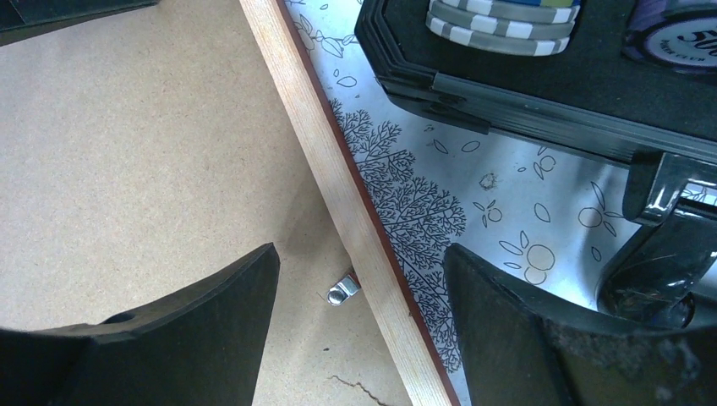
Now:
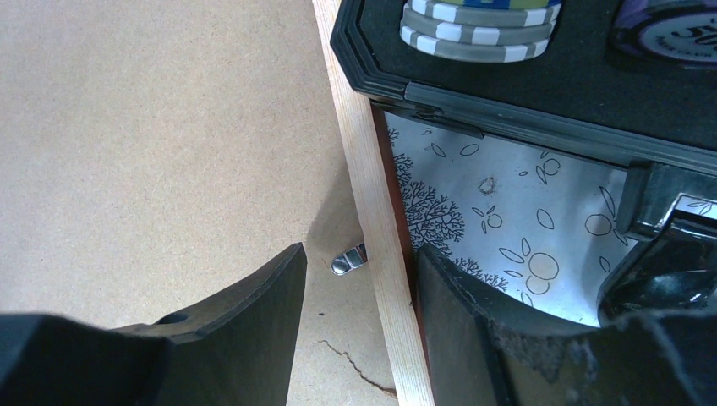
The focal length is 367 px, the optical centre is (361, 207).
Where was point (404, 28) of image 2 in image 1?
[434, 19]
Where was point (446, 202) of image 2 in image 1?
[448, 197]
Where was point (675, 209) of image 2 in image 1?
[680, 195]
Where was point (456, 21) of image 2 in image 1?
[491, 14]
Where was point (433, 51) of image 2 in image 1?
[467, 42]
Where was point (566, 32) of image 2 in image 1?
[585, 31]
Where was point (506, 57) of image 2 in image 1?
[537, 51]
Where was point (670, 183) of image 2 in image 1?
[677, 170]
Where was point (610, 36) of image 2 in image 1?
[623, 38]
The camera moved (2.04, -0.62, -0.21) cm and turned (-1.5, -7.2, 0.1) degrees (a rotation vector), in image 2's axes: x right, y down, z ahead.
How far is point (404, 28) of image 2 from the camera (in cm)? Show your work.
Match in image 1: (434, 19)
Lens distortion: small
With the camera's turn undone = (434, 19) rotated by (1.5, 7.2, -0.1) degrees = (485, 0)
Parallax in x = 485 - 404 = 81 px
Pixels from centre = 485 - 361 = 124 px
Depth = (focal length * move right - pixels from centre * move ahead) / parallax = (367 * 2.04 - 124 * (-0.21)) / 81 = (748.68 - (-26.04)) / 81 = 774.72 / 81 = 9.6 cm
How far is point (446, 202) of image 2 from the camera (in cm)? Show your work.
Match in image 1: (448, 197)
Lens distortion: small
With the camera's turn undone = (448, 197) rotated by (1.5, 7.2, -0.1) degrees = (499, 187)
Parallax in x = 499 - 446 = 53 px
Pixels from centre = 499 - 361 = 138 px
Depth = (focal length * move right - pixels from centre * move ahead) / parallax = (367 * 2.04 - 138 * (-0.21)) / 53 = (748.68 - (-28.98)) / 53 = 777.66 / 53 = 14.7 cm
